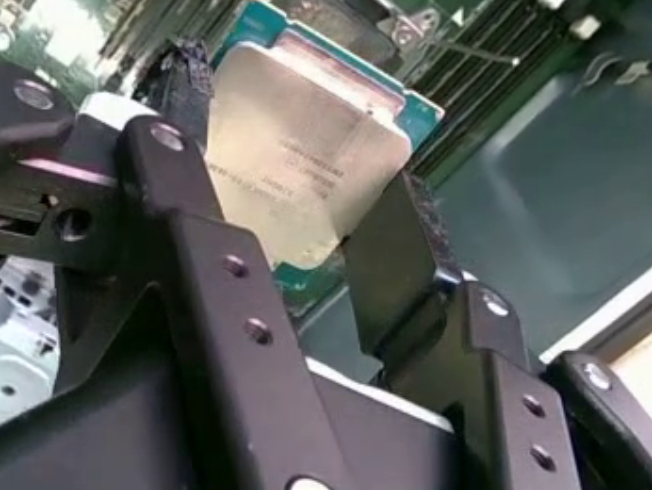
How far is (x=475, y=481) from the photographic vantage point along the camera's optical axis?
0.089 m

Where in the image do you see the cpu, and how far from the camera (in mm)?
[308, 161], 151 mm

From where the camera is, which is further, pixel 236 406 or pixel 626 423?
pixel 626 423

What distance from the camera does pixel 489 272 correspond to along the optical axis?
313 mm

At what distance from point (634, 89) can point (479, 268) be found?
3.71 inches

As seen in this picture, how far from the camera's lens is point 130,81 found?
0.340 metres

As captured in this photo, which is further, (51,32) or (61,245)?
(51,32)

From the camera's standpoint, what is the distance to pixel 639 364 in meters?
0.458

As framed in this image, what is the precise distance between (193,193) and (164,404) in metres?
0.035

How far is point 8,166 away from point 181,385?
4.1cm

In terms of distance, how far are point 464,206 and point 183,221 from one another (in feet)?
0.915

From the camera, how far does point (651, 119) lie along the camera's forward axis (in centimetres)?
29.1

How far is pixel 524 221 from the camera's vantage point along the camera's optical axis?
31.6 centimetres

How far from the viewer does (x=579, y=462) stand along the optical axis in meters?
0.115

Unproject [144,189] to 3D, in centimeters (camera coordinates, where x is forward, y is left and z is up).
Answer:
(9.8, 2.4, 0.7)

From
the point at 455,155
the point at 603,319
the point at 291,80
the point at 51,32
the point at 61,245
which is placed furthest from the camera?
the point at 455,155

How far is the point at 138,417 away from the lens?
73 mm

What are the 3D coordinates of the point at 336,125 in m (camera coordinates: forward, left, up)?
(0.147, -0.002, 0.023)
